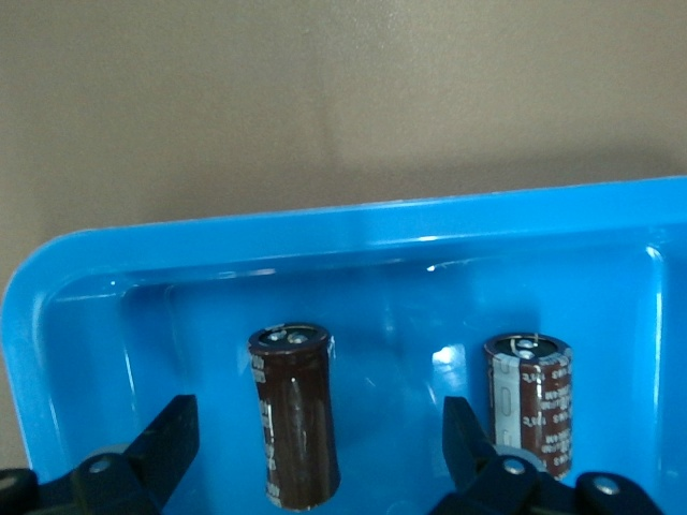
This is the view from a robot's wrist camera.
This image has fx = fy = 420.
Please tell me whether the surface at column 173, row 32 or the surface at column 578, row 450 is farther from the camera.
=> Looking at the surface at column 173, row 32 and the surface at column 578, row 450, the one further back is the surface at column 578, row 450.
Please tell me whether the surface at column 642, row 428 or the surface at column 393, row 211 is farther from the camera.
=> Looking at the surface at column 642, row 428 and the surface at column 393, row 211, the one further back is the surface at column 642, row 428.
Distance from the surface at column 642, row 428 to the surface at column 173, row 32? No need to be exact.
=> The surface at column 642, row 428 lies at a distance from the surface at column 173, row 32 of about 24 cm.
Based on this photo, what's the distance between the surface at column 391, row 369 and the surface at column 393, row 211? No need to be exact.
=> Between the surface at column 391, row 369 and the surface at column 393, row 211, the distance is 7 cm.
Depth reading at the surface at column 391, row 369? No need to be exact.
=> Relative to the camera, the surface at column 391, row 369 sits at a depth of 17 cm.
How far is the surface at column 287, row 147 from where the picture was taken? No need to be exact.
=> The depth at the surface at column 287, row 147 is 16 cm.
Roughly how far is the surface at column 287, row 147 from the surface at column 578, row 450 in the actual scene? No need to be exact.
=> The direct distance between the surface at column 287, row 147 and the surface at column 578, row 450 works out to 17 cm.
